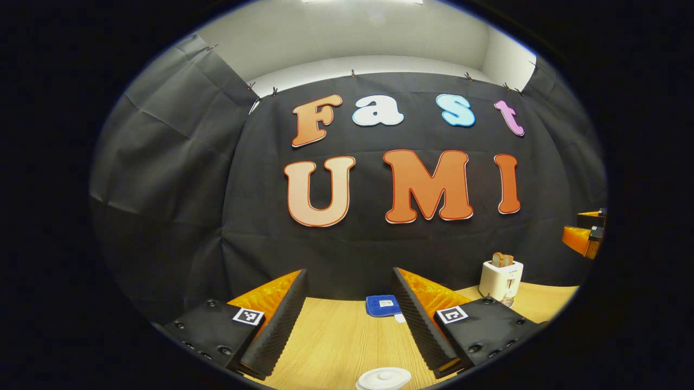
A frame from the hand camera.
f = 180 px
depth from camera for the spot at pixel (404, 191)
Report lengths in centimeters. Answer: 63.4 cm.
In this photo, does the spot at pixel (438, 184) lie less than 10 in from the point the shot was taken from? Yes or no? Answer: no
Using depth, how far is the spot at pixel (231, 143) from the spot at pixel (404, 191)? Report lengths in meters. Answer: Approximately 0.902 m.
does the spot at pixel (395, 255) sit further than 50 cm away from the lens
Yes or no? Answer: yes
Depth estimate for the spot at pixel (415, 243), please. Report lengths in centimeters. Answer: I'd say 60.1 cm.
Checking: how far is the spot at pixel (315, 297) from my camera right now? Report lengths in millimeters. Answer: Maybe 658 mm.
